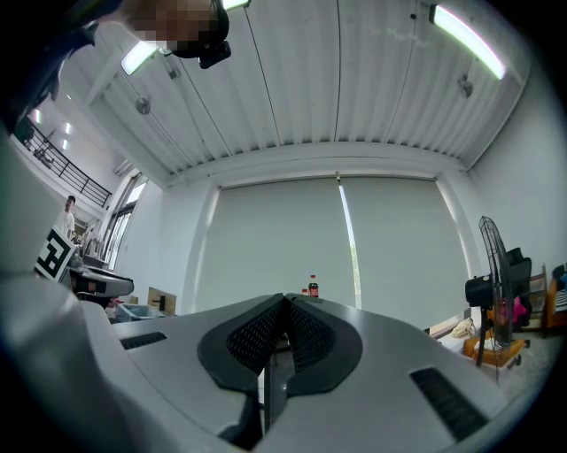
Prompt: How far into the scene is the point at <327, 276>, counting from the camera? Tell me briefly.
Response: Depth: 3.9 feet.

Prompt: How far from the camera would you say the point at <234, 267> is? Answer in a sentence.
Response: I'd say 4.4 feet.

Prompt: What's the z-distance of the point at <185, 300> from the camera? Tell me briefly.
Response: 3.7 feet, roughly.

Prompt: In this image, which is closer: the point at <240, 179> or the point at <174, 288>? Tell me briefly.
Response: Looks like the point at <174, 288>.

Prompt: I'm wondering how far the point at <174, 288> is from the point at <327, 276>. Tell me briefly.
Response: Approximately 5.3 feet.

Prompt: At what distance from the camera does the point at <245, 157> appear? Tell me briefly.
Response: Roughly 5.4 feet from the viewpoint.

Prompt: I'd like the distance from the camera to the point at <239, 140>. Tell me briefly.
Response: Around 4.9 feet.

